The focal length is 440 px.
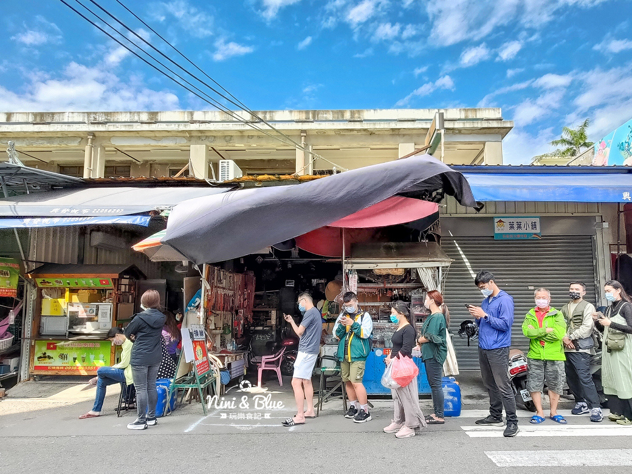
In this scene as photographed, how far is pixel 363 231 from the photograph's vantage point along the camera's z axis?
7.83 m

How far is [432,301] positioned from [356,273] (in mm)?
1850

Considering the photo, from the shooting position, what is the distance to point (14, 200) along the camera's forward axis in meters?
7.61

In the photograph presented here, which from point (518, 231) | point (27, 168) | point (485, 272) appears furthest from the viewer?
point (518, 231)

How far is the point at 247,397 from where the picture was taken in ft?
23.1

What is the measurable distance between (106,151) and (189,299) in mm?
10988

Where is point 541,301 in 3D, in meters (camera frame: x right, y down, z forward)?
(2.70, 0.77, 5.32)

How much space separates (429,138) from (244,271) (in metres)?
4.95

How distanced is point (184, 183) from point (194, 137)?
7210 millimetres

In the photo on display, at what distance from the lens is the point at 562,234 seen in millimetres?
8928

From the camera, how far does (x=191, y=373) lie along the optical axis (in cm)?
667

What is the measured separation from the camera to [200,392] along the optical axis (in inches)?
242

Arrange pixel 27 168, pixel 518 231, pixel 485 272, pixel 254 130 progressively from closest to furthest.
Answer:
pixel 485 272 < pixel 27 168 < pixel 518 231 < pixel 254 130

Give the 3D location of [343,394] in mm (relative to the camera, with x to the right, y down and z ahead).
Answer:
(376, 2188, 6165)

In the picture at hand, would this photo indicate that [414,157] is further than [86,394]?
No

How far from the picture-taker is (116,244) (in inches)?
378

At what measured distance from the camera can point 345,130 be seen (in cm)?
1499

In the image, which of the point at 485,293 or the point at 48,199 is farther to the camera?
the point at 48,199

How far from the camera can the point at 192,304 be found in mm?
7146

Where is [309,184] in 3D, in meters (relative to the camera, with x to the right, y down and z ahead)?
(-0.08, -0.60, 5.05)

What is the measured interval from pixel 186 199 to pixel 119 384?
4.05m

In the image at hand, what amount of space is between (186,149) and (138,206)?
9.10 m

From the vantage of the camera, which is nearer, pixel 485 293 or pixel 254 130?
pixel 485 293
